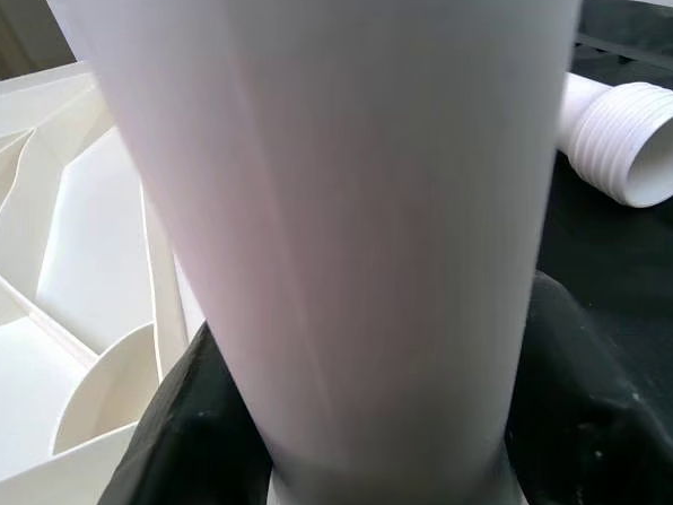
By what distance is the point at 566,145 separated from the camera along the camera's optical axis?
0.262m

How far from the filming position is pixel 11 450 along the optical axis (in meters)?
0.164

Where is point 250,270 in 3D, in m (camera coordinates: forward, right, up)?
(0.057, -0.011, -0.002)

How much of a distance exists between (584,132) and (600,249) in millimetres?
67

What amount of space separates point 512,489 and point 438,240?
1.59 inches

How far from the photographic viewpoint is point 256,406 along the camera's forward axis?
59 millimetres

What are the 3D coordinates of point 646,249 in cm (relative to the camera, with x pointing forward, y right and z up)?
(22.4, 15.5, 0.2)

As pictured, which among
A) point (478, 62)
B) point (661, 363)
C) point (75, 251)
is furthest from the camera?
point (75, 251)

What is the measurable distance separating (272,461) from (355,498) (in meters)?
0.012

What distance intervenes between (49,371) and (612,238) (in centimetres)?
27.6

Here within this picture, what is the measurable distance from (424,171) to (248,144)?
0.019 meters

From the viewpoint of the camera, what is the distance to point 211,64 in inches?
1.72

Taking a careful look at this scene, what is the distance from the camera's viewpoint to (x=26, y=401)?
0.185 m

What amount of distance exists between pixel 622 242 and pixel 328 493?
228 millimetres

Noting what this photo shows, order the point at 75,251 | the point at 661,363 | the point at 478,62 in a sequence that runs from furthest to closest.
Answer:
the point at 75,251 > the point at 661,363 > the point at 478,62

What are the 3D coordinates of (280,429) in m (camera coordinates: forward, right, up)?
(0.058, -0.007, -0.023)

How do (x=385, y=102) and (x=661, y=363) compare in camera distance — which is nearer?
(x=385, y=102)

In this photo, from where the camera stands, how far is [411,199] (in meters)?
0.051

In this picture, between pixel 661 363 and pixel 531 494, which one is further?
pixel 661 363

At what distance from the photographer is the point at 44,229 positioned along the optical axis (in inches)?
11.27

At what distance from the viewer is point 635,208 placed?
243 mm

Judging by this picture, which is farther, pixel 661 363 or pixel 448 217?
pixel 661 363

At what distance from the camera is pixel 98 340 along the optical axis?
0.651ft
